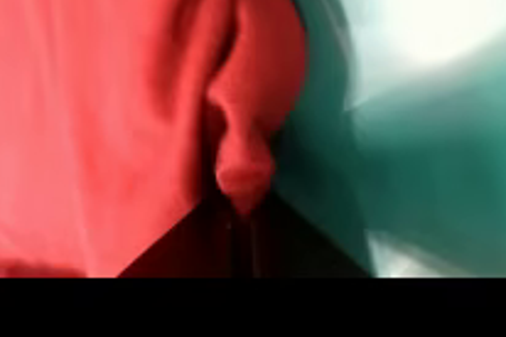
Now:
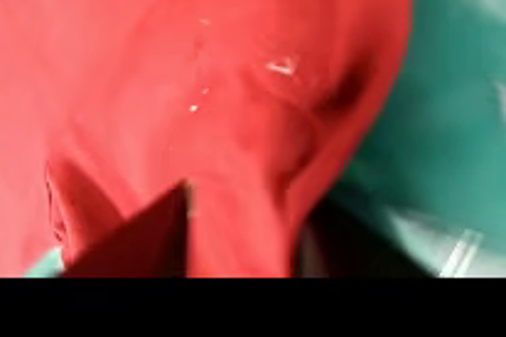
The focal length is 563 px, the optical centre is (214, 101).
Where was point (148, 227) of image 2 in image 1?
on the gripper
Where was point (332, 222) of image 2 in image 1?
on the gripper
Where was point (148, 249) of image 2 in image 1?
on the gripper
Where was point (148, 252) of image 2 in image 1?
on the gripper
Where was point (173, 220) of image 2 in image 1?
on the gripper
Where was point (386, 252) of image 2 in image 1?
on the gripper
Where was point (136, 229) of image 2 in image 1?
on the gripper
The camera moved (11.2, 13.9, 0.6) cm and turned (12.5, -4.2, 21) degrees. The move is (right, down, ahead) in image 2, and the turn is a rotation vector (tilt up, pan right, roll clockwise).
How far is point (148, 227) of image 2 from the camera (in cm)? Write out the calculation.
Match in image 1: it moves with the camera, so can't triangulate
Depth ≈ 15.3 cm
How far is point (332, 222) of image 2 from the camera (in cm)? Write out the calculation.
Match in image 1: it moves with the camera, so can't triangulate
Depth ≈ 15.3 cm
